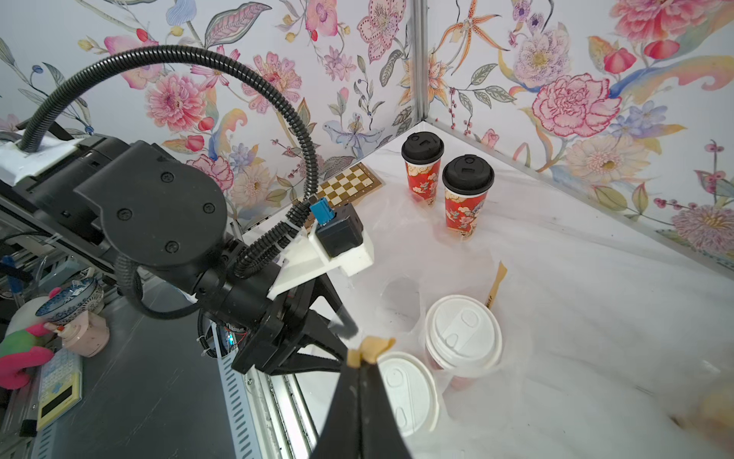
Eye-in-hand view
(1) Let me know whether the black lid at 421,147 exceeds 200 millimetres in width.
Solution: Nope.
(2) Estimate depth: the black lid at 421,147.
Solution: About 533 millimetres.
